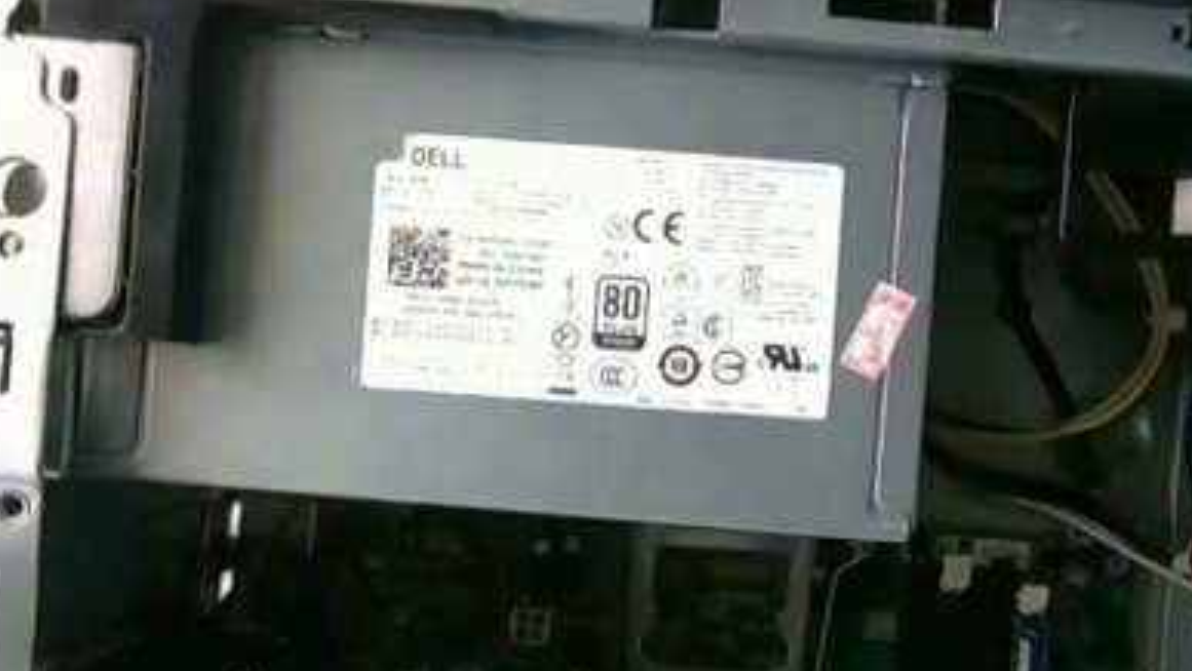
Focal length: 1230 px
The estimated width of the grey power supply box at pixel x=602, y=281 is 7.8 cm.
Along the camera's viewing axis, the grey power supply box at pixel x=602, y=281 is 20.3 cm out.
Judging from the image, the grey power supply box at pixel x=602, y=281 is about 11.6 cm long.
